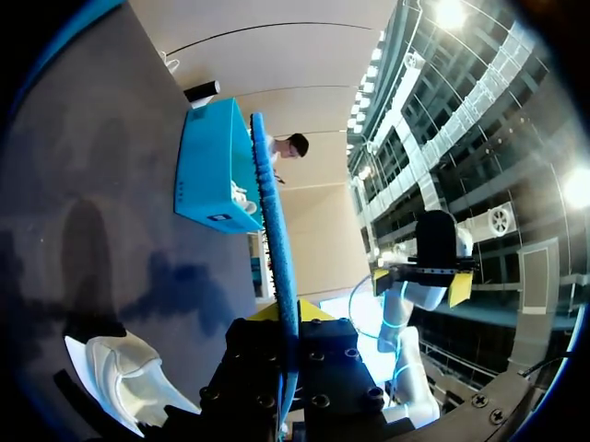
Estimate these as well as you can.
- Distance from the spot at pixel (x=339, y=138) to the spot at pixel (x=414, y=104) in m? Roughly is fine. Number only.
= 4.6
- Which one is closer to the lens, the spot at pixel (x=389, y=214) or the spot at pixel (x=339, y=138), in this image?
= spot at pixel (x=339, y=138)
- Is the spot at pixel (x=220, y=314) or is the spot at pixel (x=369, y=128) the farther one from the camera?
= spot at pixel (x=369, y=128)
- How much more remote from the camera is the spot at pixel (x=414, y=104) than the spot at pixel (x=312, y=224) in m? Roughly is fine. Number only.
= 1.7
